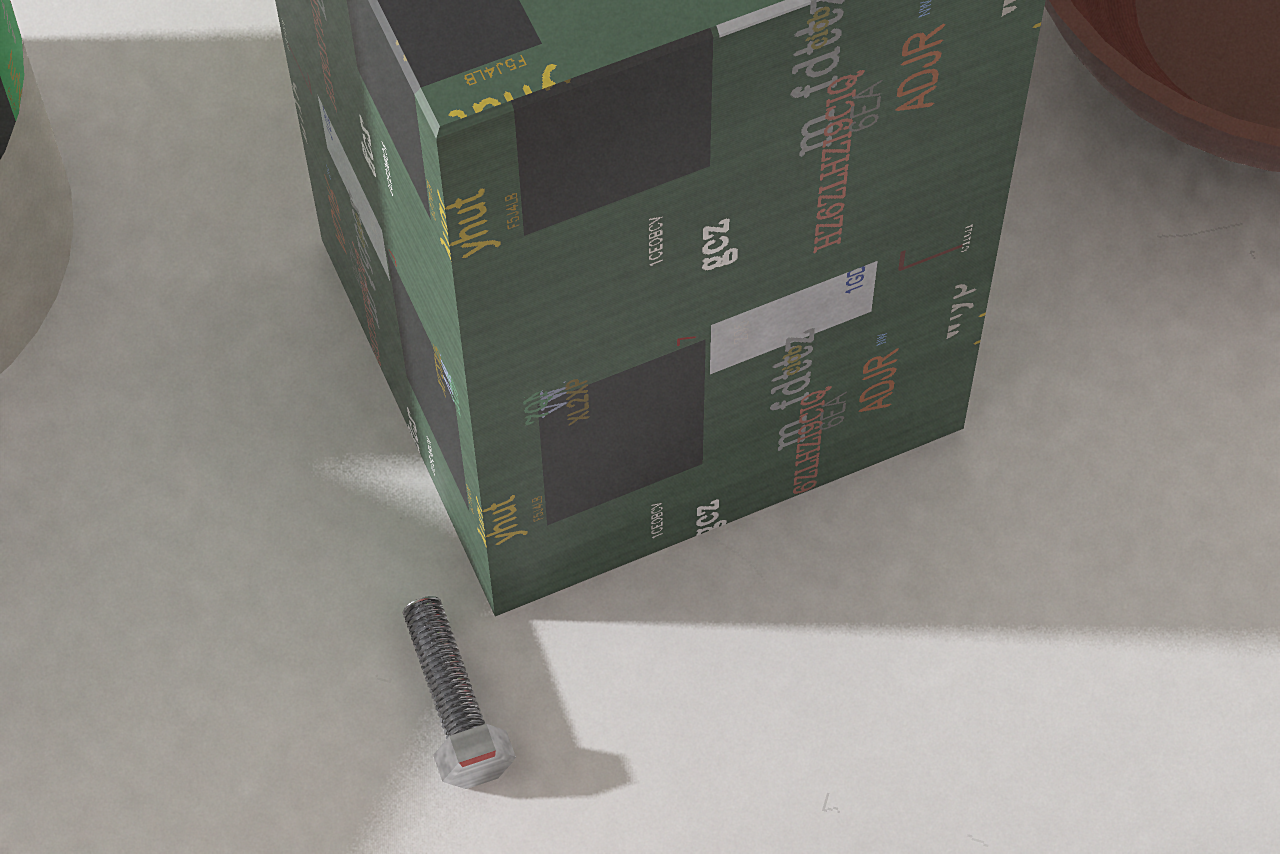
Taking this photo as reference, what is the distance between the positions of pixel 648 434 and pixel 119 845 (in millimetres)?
94

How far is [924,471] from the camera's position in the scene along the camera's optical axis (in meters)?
0.43

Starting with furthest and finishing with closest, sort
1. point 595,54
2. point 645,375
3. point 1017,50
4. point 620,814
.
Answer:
1. point 620,814
2. point 645,375
3. point 1017,50
4. point 595,54

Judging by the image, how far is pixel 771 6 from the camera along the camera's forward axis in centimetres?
31.6

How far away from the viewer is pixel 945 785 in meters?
0.40

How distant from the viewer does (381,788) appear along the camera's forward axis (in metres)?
0.40

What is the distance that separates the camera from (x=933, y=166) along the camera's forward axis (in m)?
0.36

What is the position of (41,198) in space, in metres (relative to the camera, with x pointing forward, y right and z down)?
(0.428, -0.089, -0.034)

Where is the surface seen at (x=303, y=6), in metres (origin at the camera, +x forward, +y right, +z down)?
(0.369, -0.043, -0.054)

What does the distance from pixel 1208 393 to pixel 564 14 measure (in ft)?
0.51

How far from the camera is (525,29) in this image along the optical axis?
0.32 meters

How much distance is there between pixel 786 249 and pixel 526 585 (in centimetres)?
7.6

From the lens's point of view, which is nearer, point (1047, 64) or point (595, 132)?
point (595, 132)

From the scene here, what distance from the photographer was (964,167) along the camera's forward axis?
0.36m

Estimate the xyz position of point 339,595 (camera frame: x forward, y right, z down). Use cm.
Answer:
(41.9, -4.4, 2.5)

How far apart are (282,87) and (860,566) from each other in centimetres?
12.4

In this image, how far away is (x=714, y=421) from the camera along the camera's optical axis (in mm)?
393

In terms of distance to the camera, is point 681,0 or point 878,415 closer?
point 681,0

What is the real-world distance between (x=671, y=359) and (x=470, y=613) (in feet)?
0.21

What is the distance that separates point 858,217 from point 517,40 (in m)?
0.07

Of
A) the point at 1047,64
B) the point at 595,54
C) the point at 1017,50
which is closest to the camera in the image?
the point at 595,54

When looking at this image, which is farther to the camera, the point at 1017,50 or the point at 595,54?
the point at 1017,50

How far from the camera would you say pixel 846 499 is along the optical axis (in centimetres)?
42.6
